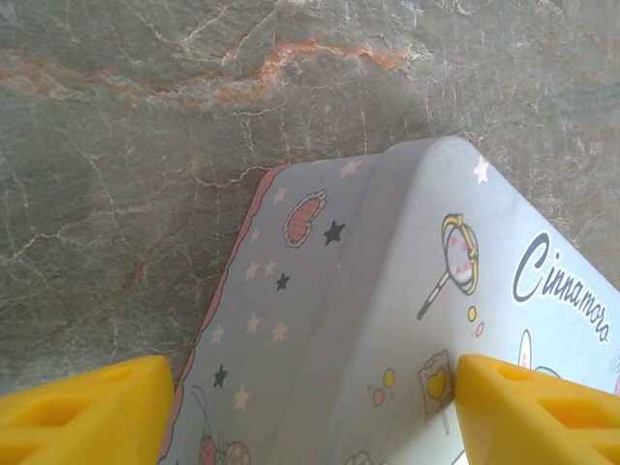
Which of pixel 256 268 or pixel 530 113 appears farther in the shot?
pixel 530 113

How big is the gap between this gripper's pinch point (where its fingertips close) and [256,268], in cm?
3.5

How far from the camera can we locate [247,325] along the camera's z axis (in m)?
0.103

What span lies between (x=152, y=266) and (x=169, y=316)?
1.8 cm

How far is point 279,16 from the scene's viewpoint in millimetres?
139

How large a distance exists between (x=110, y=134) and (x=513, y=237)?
0.116 m

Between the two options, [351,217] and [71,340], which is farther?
[71,340]

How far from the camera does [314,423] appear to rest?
69mm

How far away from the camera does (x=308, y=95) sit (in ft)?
0.489

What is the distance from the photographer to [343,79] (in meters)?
0.158

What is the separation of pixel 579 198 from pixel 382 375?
0.319 meters

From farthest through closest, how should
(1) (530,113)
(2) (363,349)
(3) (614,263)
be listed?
(3) (614,263), (1) (530,113), (2) (363,349)

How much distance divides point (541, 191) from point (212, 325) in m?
0.253

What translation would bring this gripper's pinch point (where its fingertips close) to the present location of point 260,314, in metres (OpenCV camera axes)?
(-0.013, -0.013, 0.006)

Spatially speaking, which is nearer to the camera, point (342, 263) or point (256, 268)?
point (342, 263)

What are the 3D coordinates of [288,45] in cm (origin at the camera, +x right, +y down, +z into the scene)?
(-0.6, -7.1, 14.2)

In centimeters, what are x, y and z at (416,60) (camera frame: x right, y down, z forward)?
(5.4, -8.4, 18.3)

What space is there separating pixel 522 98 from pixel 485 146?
5.3cm

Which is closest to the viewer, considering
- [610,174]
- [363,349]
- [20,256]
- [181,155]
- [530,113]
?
[363,349]

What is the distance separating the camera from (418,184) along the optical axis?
7.6cm

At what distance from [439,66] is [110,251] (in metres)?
0.175

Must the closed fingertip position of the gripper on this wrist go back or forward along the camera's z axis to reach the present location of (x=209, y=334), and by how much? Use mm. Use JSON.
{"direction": "forward", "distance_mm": 26}

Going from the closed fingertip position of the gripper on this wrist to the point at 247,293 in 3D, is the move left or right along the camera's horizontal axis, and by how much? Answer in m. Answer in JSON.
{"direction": "left", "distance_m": 0.018}

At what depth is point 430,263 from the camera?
0.079 metres

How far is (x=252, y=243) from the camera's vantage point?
0.123 m

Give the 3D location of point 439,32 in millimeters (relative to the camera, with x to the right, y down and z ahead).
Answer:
(68, -102, 192)

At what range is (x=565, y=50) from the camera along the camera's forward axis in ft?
0.895
